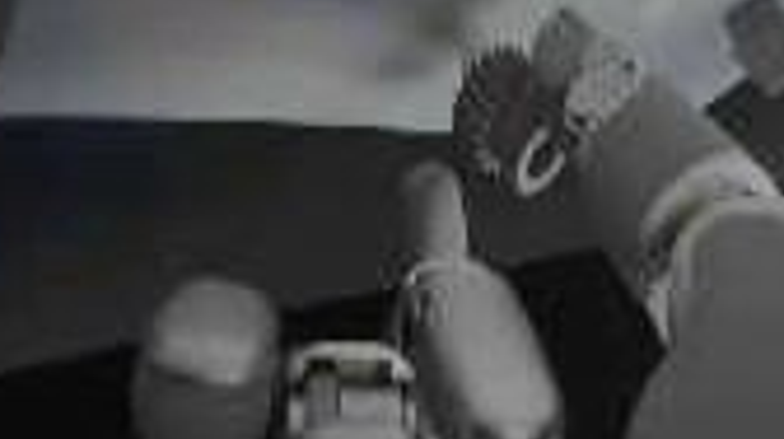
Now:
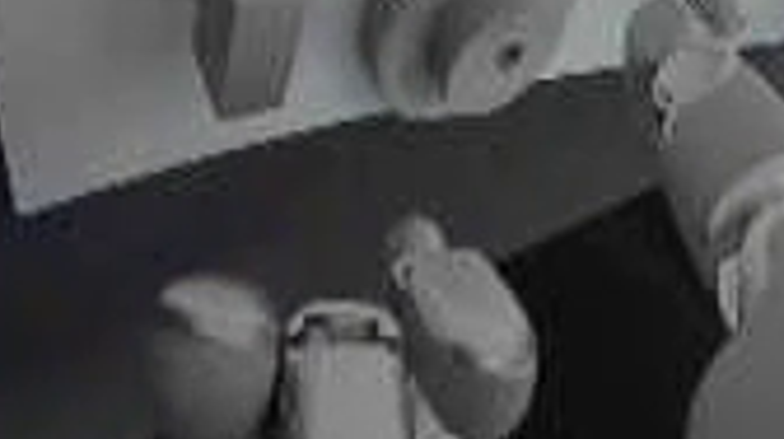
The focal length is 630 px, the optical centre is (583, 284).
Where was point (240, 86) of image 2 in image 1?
moved
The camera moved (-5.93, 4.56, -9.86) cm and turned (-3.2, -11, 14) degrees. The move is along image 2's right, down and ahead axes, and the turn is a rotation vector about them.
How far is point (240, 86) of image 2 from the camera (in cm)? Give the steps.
In image 1: it moved, so can't triangulate
Depth by eye ≈ 8.7 cm
